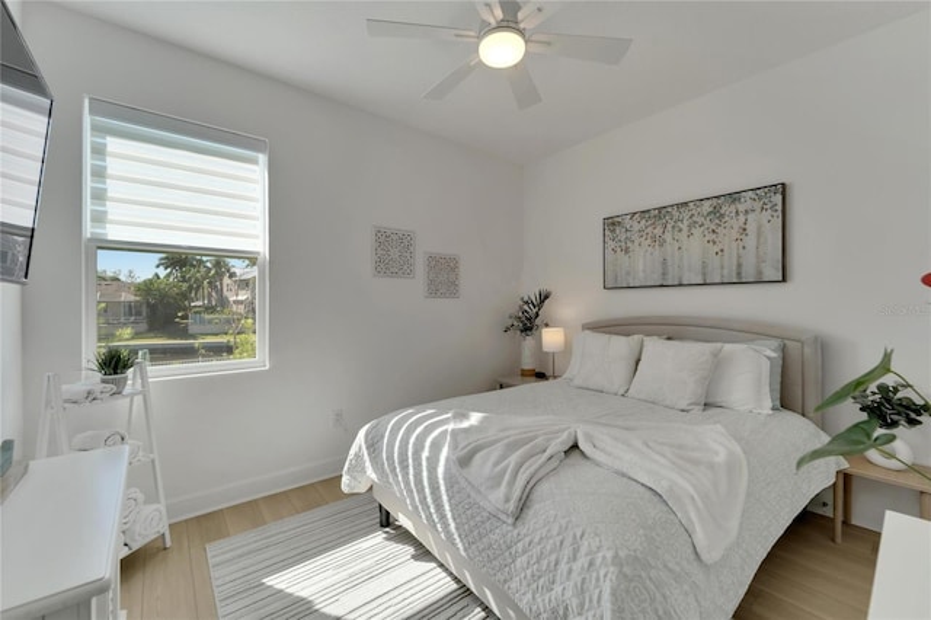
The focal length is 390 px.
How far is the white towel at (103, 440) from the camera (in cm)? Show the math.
Edges: (71, 444), (127, 434)
True span ~ 28.0 cm
Apparent span = sqrt((127 - 71)**2 + (444 - 434)**2) = 57 px
Depth = focal length * true span / apparent span = 390 * 28.0 / 57 = 191.6 cm
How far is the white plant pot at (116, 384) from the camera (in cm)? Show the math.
Edges: (100, 381), (128, 381)
True span ~ 13.8 cm
Apparent span = 128 - 100 = 28 px
Depth = focal length * true span / apparent span = 390 * 13.8 / 28 = 192.2 cm
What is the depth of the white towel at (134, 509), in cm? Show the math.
Edges: (134, 487), (125, 531)
True span ~ 22.0 cm
Apparent span = sqrt((134 - 125)**2 + (531 - 487)**2) = 45 px
Depth = focal length * true span / apparent span = 390 * 22.0 / 45 = 190.7 cm
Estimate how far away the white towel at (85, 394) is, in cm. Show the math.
Edges: (61, 392), (115, 392)
True span ~ 25.0 cm
Apparent span = 115 - 61 = 54 px
Depth = focal length * true span / apparent span = 390 * 25.0 / 54 = 180.6 cm
